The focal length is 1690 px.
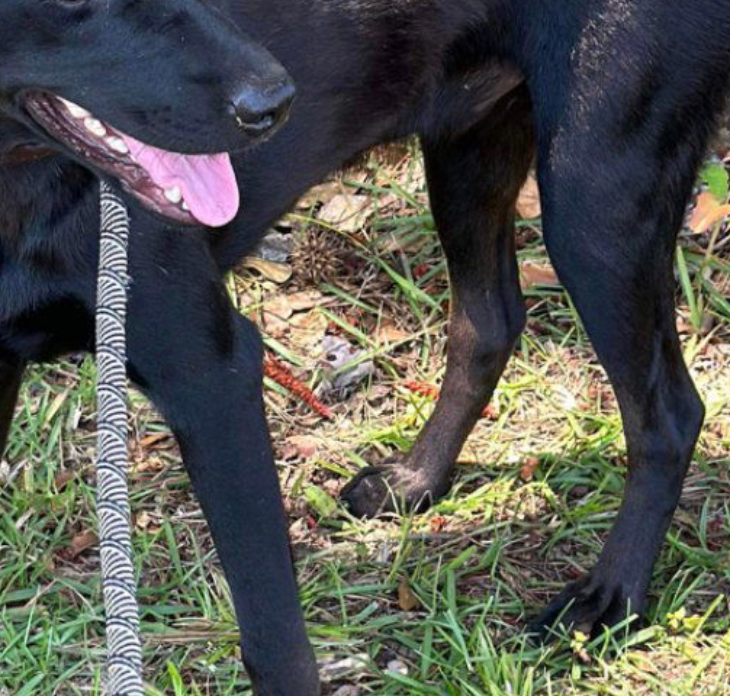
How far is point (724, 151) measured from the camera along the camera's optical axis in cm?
375

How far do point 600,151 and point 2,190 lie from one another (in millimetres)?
918

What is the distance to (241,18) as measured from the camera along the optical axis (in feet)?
7.81

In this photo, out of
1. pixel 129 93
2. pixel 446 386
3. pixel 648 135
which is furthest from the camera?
pixel 446 386

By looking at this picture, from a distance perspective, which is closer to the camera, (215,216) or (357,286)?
(215,216)

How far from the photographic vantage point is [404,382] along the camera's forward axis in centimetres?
338

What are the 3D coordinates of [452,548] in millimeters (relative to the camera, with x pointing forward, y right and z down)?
(2962, 150, 347)

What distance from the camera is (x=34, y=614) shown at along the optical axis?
9.22 ft

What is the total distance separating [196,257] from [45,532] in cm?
91

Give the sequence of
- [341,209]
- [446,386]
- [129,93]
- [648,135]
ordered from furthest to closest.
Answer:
[341,209], [446,386], [648,135], [129,93]

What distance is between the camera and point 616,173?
2595 mm

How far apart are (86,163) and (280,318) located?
4.68ft

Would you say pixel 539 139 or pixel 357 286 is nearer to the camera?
pixel 539 139

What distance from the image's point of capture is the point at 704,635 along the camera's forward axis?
108 inches

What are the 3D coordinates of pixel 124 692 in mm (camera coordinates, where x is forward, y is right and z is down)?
(1715, -241, 344)

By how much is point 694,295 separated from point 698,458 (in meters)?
0.47

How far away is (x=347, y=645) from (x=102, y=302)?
2.96 ft

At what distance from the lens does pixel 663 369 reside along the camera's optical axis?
2.77 meters

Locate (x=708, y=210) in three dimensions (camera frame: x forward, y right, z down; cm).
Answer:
(355, 72, -29)

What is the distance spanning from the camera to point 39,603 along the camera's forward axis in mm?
2854

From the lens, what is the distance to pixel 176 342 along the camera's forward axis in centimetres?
225

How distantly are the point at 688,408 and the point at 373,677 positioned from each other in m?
0.68
